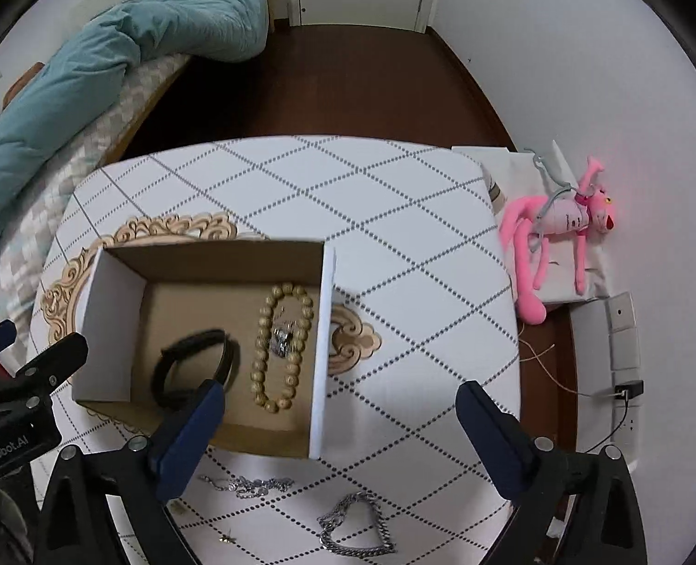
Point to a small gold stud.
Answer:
(225, 538)

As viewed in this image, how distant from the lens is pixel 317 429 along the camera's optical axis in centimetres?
12.7

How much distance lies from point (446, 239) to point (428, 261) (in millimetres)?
32

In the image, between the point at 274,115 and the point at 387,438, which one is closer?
the point at 387,438

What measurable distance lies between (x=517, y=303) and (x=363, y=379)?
0.413 metres

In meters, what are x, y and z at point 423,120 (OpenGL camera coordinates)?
(0.300, 0.643, -0.971)

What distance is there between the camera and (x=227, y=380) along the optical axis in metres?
0.197

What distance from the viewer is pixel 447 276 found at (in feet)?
0.785

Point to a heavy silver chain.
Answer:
(358,529)

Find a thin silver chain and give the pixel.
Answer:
(250, 486)

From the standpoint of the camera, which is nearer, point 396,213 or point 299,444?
point 299,444

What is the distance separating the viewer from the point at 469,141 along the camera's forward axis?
3.132ft

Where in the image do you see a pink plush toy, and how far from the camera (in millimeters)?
(559, 229), 530 millimeters

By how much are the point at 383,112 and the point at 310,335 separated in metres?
1.047

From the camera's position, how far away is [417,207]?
263mm

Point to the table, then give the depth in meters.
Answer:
[411,266], 0.241 meters

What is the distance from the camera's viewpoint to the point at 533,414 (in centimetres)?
60.1

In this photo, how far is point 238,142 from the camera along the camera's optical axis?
28.6 centimetres

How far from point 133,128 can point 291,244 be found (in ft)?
1.916

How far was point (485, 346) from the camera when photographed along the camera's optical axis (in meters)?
0.218

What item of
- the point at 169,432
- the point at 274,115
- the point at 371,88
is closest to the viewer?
the point at 169,432

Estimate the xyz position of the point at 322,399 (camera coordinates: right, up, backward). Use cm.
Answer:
(-1.2, -5.8, -13.3)

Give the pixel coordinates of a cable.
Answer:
(624, 390)
